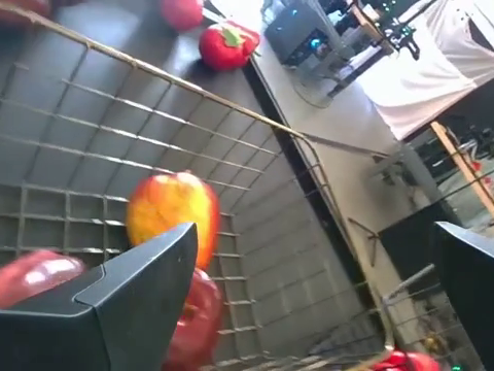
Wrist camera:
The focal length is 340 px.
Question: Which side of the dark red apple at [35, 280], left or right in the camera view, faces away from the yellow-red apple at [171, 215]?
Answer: left

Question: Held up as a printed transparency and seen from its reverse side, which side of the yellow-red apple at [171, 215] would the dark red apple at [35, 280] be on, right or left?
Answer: right

